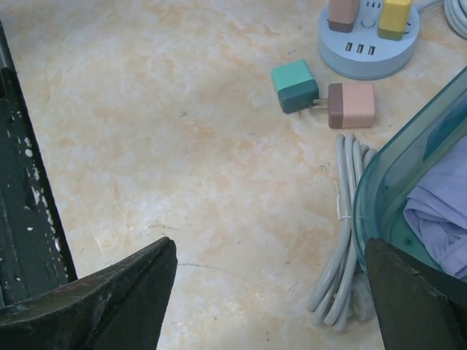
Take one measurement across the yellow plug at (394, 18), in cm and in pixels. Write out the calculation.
Real size ≈ 2.6 cm
Opposite edges: (381, 16), (407, 21)
Size in the image = √((407 − 381)² + (21 − 16)²) = 26 px
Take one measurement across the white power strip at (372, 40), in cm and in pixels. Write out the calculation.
Real size ≈ 10.2 cm
Opposite edges: (319, 40), (417, 40)
Size in the image = 417 − 319 = 98 px
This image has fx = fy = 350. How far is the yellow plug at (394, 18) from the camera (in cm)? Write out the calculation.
Distance = focal length × real size / size in the image = 350 × 2.6 / 26 = 35.0 cm
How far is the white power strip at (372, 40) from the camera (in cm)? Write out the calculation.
Distance = focal length × real size / size in the image = 350 × 10.2 / 98 = 36.4 cm
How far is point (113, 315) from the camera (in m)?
0.091
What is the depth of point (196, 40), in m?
0.433
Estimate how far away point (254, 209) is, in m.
0.346
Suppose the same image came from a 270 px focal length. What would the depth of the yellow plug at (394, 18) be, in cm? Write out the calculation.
Distance = focal length × real size / size in the image = 270 × 2.6 / 26 = 27.0 cm
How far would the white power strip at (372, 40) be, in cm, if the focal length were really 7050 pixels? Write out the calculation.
Distance = focal length × real size / size in the image = 7050 × 10.2 / 98 = 733.8 cm
